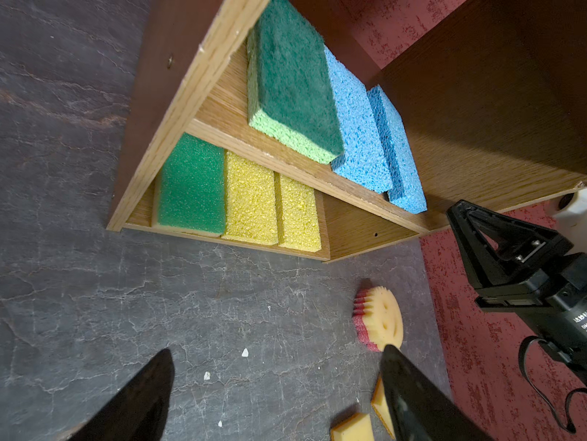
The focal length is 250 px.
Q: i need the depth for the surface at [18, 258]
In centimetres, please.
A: Around 17.5cm
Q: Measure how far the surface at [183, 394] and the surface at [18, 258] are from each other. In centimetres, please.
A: Around 17.2cm
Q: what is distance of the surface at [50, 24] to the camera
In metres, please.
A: Around 0.240m
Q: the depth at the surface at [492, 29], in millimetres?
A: Around 297mm
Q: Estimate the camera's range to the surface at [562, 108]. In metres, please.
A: Around 0.251m
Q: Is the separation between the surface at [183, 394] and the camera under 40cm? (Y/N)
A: Y
